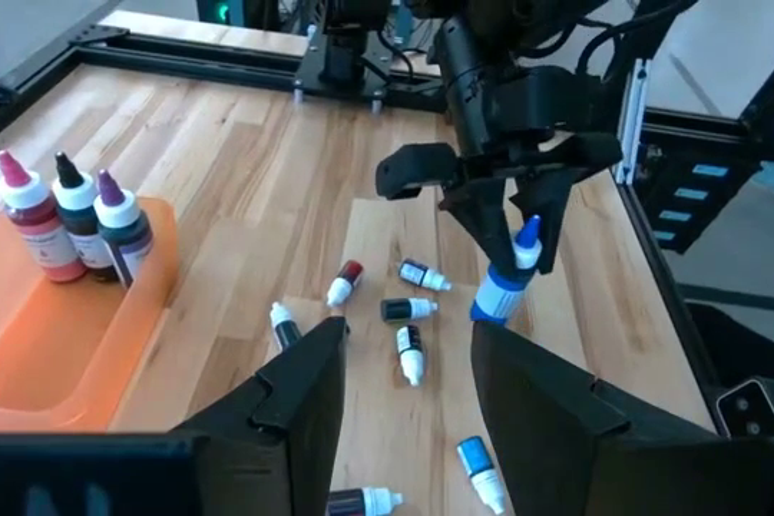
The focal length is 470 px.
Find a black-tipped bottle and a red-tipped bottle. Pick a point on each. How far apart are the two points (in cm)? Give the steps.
Black-tipped bottle: at (73, 187), depth ≈ 33.3 cm
Red-tipped bottle: at (32, 214), depth ≈ 33.4 cm
Gap across the image ≈ 3.7 cm
Depth gap = 33.4 - 33.3 = 0.1 cm
Straight-line distance = sqrt(gap across the image^2 + depth gap^2) = sqrt(3.7^2 + 0.1^2) = 3.7 cm
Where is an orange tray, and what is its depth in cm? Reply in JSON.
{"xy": [29, 344], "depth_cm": 35.2}
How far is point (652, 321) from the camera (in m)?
0.437
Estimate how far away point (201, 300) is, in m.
0.398
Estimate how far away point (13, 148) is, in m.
0.503
